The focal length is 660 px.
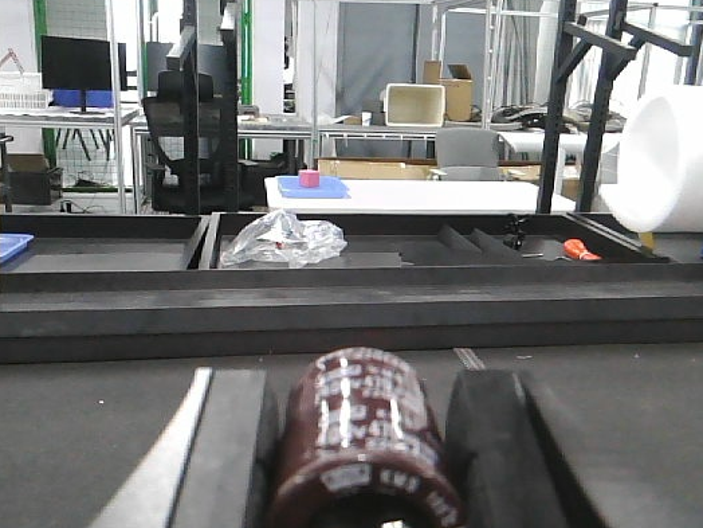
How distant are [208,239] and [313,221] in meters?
0.33

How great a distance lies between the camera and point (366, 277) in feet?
3.81

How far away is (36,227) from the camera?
167.2cm

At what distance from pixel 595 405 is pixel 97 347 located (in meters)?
0.64

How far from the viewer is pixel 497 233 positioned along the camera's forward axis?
1759mm

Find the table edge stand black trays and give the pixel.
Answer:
(376, 261)

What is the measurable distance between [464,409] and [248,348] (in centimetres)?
84.0

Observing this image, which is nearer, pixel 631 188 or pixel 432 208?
pixel 631 188

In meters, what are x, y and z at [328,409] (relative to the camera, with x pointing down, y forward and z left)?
(0.022, 0.101, 0.004)

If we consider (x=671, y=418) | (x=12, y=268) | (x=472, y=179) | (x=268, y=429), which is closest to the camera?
(x=268, y=429)

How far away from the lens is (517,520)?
83 mm

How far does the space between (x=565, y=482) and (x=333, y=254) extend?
149.2 centimetres

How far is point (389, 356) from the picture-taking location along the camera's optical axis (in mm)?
121

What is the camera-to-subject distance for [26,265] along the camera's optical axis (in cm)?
145.4

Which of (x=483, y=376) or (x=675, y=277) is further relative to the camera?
(x=675, y=277)

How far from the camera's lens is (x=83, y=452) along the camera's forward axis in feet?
2.32

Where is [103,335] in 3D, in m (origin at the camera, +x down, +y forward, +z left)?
(0.093, 0.884, 0.323)

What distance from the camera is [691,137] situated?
3.815ft
